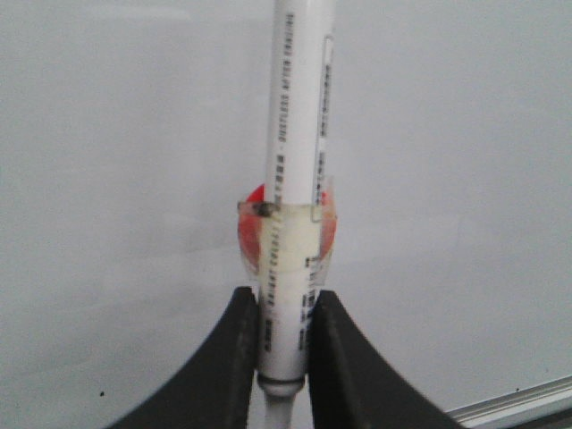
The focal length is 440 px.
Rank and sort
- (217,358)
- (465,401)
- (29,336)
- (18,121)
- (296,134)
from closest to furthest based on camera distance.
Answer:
(217,358) < (296,134) < (18,121) < (29,336) < (465,401)

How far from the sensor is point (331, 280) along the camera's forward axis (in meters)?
0.193

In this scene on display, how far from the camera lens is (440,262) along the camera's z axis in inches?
8.09

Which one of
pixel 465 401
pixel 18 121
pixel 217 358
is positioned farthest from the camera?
pixel 465 401

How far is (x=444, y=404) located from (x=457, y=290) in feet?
0.224

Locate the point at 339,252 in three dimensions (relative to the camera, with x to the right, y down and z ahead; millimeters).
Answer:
(23, 24, 190)

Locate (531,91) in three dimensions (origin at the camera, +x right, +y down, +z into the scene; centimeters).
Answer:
(10.4, -4.5, 18.9)

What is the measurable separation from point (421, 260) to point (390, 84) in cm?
8.2

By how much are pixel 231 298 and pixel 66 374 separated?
113mm

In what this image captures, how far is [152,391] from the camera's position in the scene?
0.618 feet

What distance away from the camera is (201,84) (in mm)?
155

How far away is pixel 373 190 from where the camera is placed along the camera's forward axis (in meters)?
0.185

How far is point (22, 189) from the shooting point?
5.95 inches

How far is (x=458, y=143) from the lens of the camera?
0.188m

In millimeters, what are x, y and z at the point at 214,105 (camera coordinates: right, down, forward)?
(-26, -33, 158)

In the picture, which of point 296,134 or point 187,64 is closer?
point 296,134

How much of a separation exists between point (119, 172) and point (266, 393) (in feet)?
0.309

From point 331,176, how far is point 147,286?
3.31 inches

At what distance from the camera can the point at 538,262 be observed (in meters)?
0.221

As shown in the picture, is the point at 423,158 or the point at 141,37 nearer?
the point at 141,37

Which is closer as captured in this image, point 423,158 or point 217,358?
point 217,358

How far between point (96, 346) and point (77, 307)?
19 millimetres

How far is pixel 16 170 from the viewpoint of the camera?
0.149 metres
